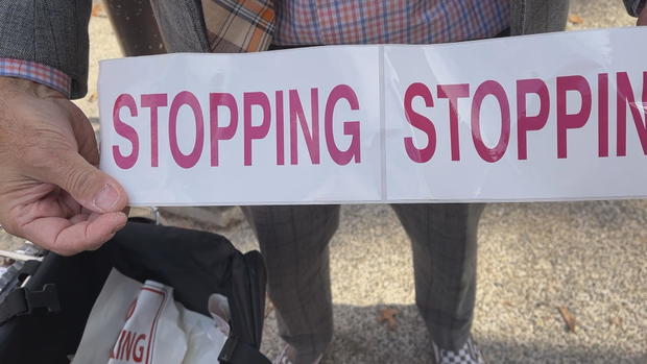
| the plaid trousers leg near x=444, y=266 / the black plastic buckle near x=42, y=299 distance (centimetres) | 85.4 |
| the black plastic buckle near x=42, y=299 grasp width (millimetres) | 41 |
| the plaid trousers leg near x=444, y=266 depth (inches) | 72.6 |
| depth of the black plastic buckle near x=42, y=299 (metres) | 1.378 |
